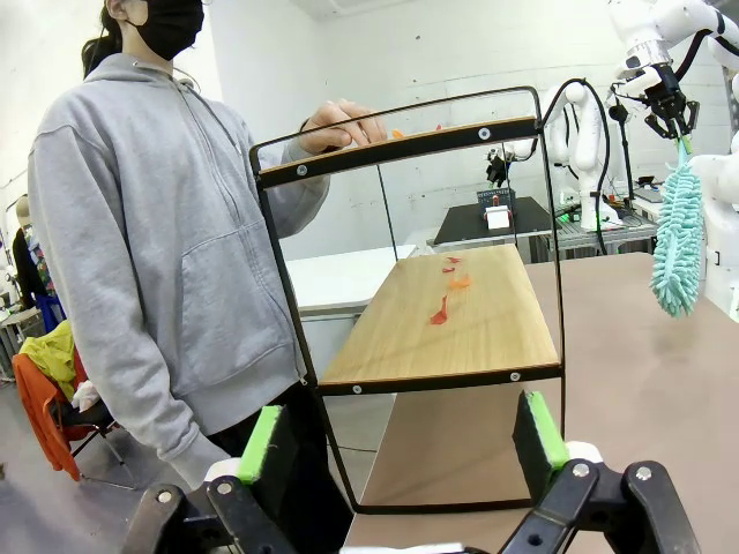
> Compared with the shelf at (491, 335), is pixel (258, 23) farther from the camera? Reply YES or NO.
YES
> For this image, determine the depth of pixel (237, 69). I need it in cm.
191.0 cm
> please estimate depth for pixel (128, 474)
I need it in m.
1.719 m
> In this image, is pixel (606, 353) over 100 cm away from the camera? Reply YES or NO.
NO
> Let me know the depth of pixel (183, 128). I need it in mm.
504 mm
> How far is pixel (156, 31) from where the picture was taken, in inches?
18.3 in
